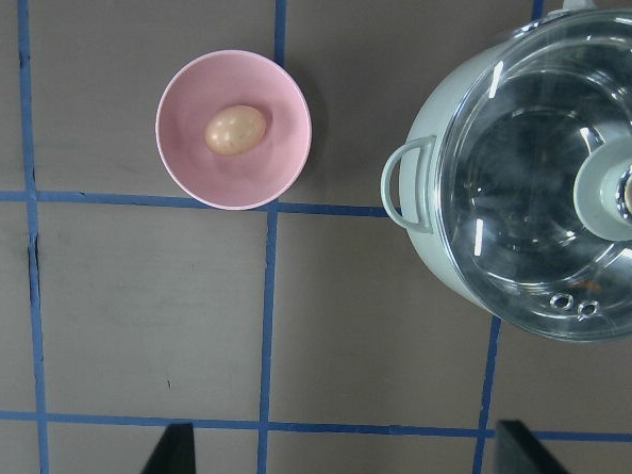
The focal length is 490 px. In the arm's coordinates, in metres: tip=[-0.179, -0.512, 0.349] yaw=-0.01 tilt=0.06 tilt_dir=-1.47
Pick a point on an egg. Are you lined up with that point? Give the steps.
Egg: pixel (236, 128)
Going straight down, the gripper lands at: (312, 257)
Gap right in the picture ~ -0.068 m
Gap up in the picture ~ 0.125 m
Picture right, in the arm's axes = (cos(yaw), sin(yaw)) = (cos(-0.01), sin(-0.01)) = (1.000, -0.010)
Picture up, in the arm's axes = (-sin(yaw), cos(yaw)) = (0.010, 1.000)
Move = gap right * picture right + gap up * picture up = -0.068 * (1.000, -0.010) + 0.125 * (0.010, 1.000) = (-0.067, 0.126) m
Target = tip + move = (-0.179, -0.512) + (-0.067, 0.126) = (-0.246, -0.386) m
Distance to move = sqrt((-0.067)**2 + 0.126**2) = 0.143 m
Lined up (within 0.02 m)? 0.143 >= 0.02, so no
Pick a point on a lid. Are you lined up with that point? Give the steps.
Lid: pixel (524, 181)
Going straight down, the gripper lands at: (312, 257)
Gap right in the picture ~ 0.185 m
Gap up in the picture ~ 0.075 m
Picture right, in the arm's axes = (cos(yaw), sin(yaw)) = (cos(-0.01), sin(-0.01)) = (1.000, -0.010)
Picture up, in the arm's axes = (-sin(yaw), cos(yaw)) = (0.010, 1.000)
Move = gap right * picture right + gap up * picture up = 0.185 * (1.000, -0.010) + 0.075 * (0.010, 1.000) = (0.186, 0.073) m
Target = tip + move = (-0.179, -0.512) + (0.186, 0.073) = (0.007, -0.439) m
Distance to move = sqrt(0.186**2 + 0.073**2) = 0.200 m
Lined up (within 0.02 m)? 0.200 >= 0.02, so no
